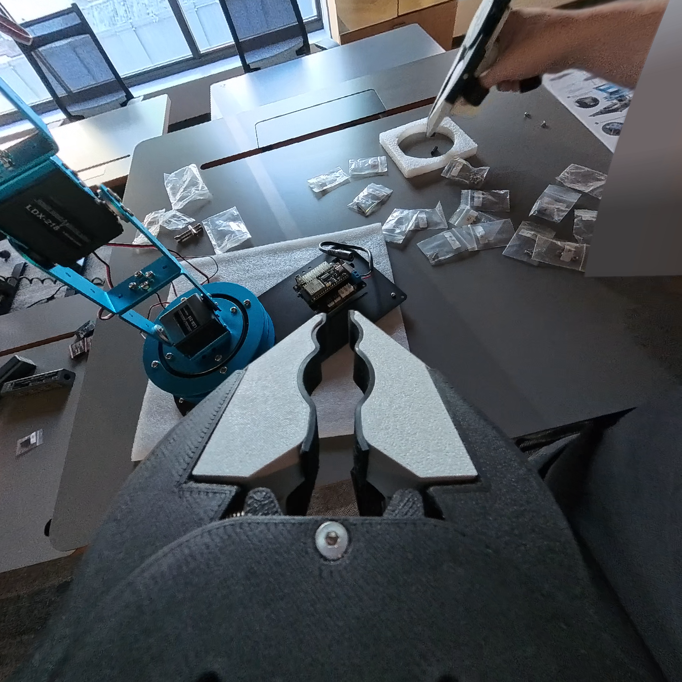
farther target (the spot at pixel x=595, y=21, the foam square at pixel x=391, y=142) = foam square at pixel x=391, y=142
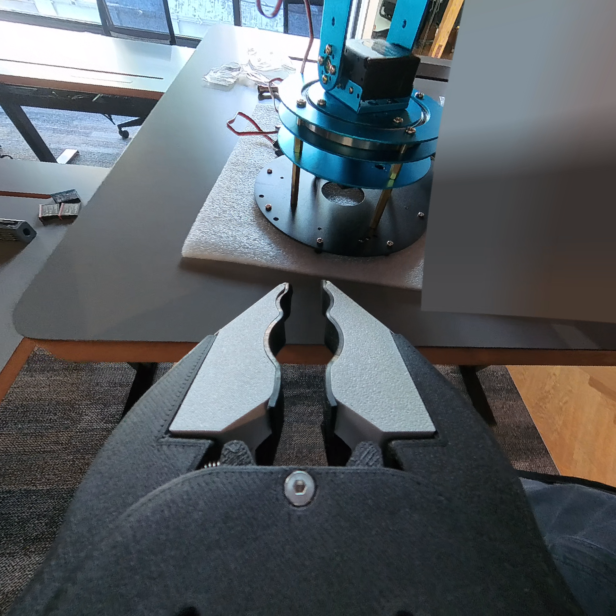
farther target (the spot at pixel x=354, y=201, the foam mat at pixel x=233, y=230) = spot at pixel x=354, y=201
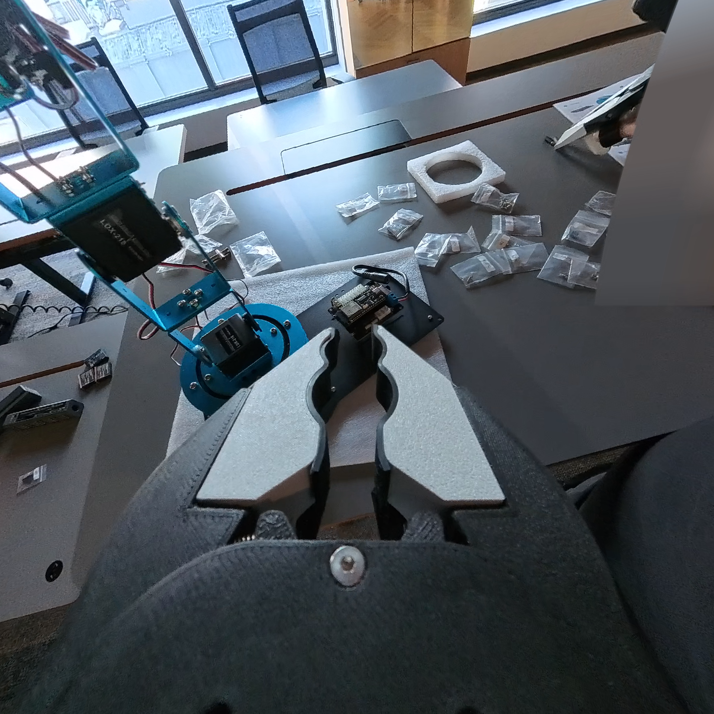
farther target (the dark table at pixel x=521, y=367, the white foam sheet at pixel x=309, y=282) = white foam sheet
